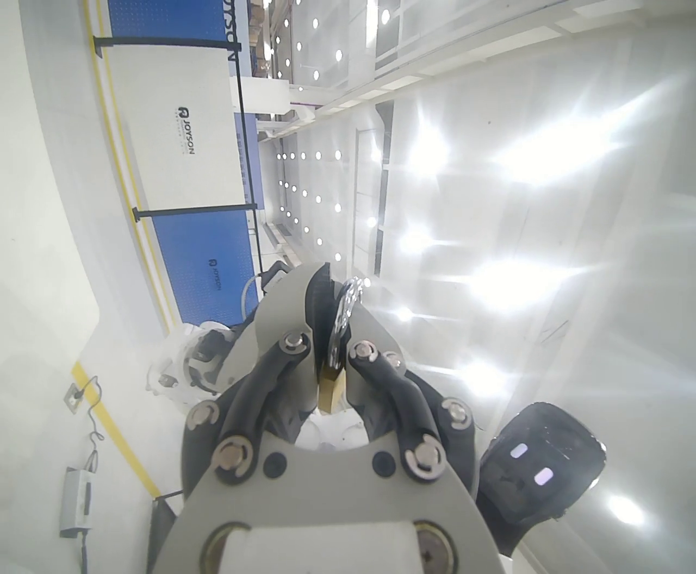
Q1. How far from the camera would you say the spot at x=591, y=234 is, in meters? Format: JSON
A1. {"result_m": 2.71}

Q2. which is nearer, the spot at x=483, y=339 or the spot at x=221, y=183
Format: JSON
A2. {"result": "spot at x=221, y=183"}

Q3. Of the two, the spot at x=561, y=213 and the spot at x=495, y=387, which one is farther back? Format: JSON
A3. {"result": "spot at x=495, y=387"}

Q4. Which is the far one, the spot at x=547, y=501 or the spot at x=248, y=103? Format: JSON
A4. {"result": "spot at x=248, y=103"}

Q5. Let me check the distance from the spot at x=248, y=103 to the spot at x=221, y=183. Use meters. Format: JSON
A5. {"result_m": 4.67}

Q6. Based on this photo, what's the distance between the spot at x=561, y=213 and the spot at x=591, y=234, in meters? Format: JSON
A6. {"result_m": 0.41}

